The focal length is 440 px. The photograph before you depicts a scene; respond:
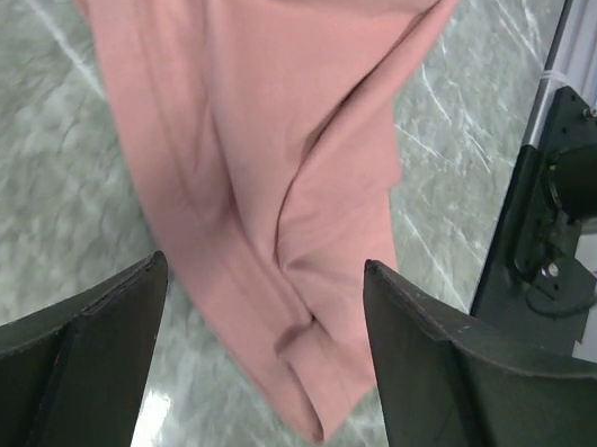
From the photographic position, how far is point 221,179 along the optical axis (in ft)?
0.86

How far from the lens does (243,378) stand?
0.836 ft

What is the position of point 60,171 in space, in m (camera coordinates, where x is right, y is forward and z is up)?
(-0.123, 0.221, 0.027)

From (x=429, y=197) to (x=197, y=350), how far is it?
203 millimetres

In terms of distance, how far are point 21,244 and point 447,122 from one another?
0.31 meters

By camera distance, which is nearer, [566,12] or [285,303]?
[285,303]

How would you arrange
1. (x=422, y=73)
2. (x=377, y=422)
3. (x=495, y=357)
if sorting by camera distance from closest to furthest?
1. (x=495, y=357)
2. (x=377, y=422)
3. (x=422, y=73)

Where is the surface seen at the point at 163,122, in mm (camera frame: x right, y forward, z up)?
(-77, 249, 58)

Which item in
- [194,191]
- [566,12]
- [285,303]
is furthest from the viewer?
[566,12]

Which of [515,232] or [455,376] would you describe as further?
[515,232]

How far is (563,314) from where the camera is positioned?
1.273 ft

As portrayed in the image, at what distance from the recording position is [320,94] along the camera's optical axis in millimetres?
255

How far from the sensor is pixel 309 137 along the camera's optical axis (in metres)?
0.26

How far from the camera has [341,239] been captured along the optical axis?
11.35 inches

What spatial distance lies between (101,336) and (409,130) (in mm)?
289

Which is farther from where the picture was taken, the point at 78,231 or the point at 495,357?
the point at 78,231

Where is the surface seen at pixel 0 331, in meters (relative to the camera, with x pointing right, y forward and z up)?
(-0.058, 0.083, -0.021)

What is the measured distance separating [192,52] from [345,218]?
13.8cm

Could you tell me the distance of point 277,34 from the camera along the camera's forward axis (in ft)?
0.78

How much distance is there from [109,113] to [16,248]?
85 millimetres

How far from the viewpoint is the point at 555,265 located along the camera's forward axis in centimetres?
37.7

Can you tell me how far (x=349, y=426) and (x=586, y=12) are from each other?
0.49 meters

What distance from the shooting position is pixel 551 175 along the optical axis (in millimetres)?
385
